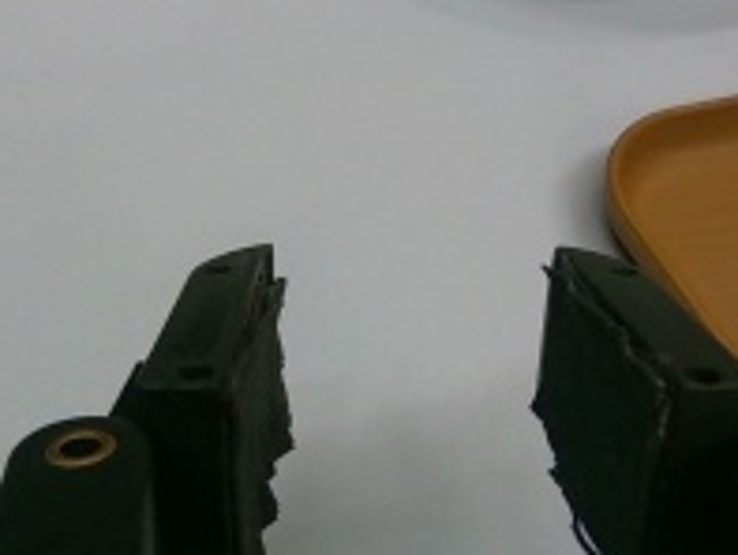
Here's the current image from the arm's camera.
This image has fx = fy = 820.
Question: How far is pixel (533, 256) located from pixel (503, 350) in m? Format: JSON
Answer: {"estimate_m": 0.031}

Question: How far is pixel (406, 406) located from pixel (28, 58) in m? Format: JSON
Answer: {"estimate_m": 0.168}

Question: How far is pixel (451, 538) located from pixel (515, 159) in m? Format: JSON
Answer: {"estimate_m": 0.114}

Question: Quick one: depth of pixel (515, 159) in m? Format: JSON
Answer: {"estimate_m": 0.232}

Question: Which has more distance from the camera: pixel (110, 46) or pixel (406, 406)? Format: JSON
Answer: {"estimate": "pixel (110, 46)"}

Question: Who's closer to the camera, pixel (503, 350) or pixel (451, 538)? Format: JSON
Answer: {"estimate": "pixel (451, 538)"}

